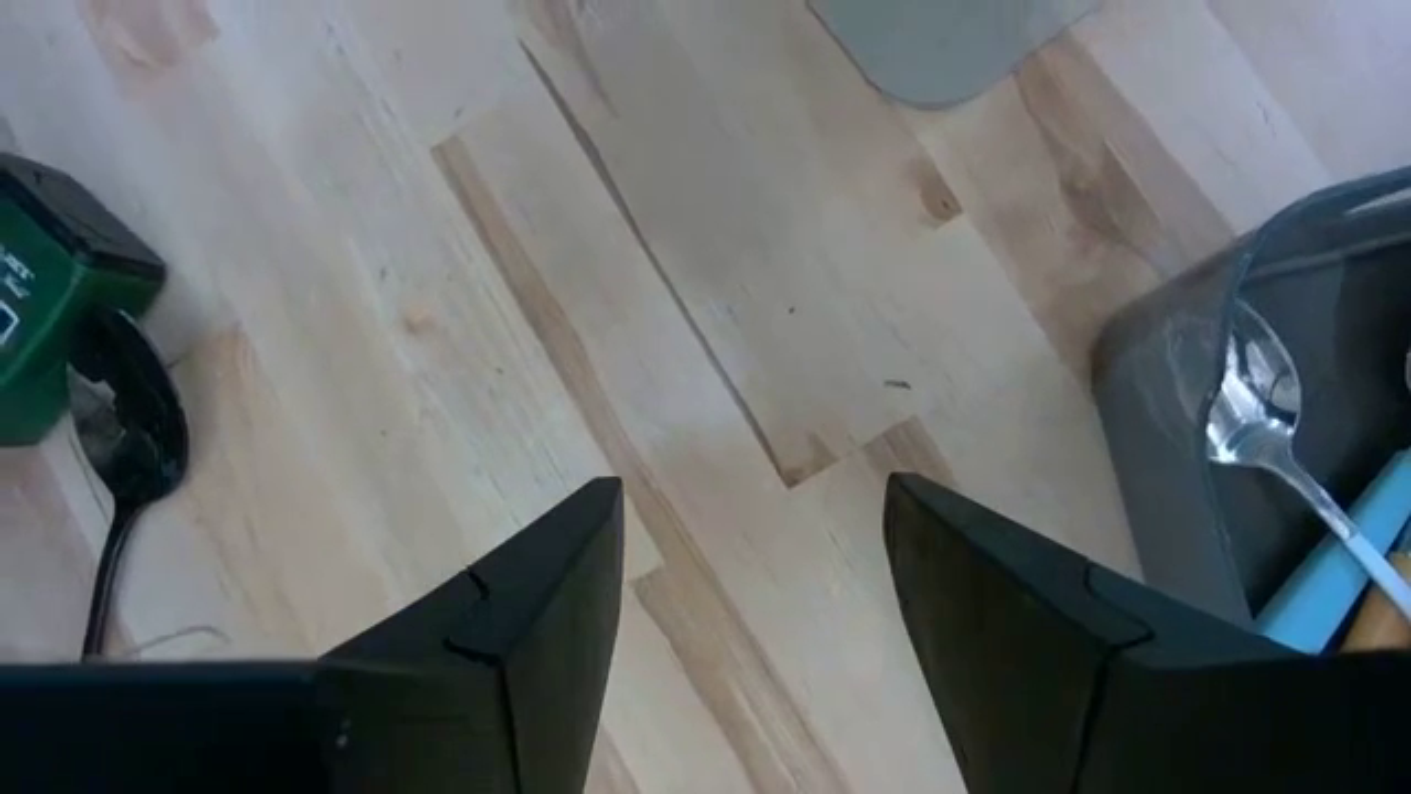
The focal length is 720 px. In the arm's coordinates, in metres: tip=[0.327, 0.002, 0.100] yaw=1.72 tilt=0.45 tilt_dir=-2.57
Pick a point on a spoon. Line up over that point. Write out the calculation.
Spoon: pixel (1251, 426)
Going straight down, the gripper lands at: (807, 473)
Error right in the picture ≈ 0.114 m
Error up in the picture ≈ 0.014 m
Picture right, in the arm's axes = (cos(yaw), sin(yaw)) = (cos(1.72), sin(1.72)) = (-0.149, 0.989)
Picture up, in the arm's axes = (-sin(yaw), cos(yaw)) = (-0.989, -0.149)
Move = error right · picture right + error up · picture up = 0.114 · (-0.149, 0.989) + 0.014 · (-0.989, -0.149) = (-0.031, 0.111) m
Goal = tip + move = (0.327, 0.002) + (-0.031, 0.111) = (0.296, 0.113) m
Distance to move = √((-0.031)² + 0.111²) = 0.115 m
Lined up before moving (within 0.02 m)? 0.115 ≥ 0.02, so no
